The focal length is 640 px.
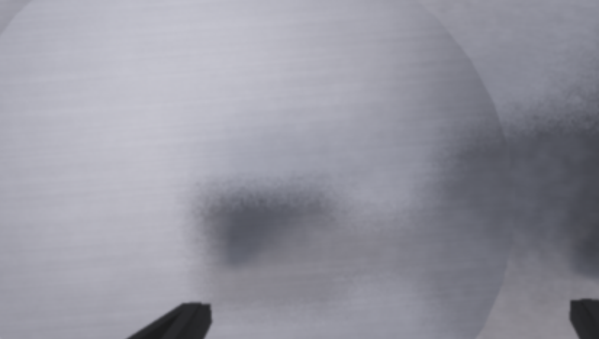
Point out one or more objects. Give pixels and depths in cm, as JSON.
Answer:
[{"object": "plate", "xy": [240, 94], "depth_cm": 14.0}]

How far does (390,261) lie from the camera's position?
0.15 meters

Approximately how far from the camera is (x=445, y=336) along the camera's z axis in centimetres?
15.2

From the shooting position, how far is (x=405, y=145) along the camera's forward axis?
13.9cm

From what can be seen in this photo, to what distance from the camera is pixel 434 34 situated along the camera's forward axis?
13.1 cm

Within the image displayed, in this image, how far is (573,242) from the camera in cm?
13.7

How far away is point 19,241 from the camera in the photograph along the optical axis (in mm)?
157

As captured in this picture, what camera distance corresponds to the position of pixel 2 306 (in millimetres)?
162
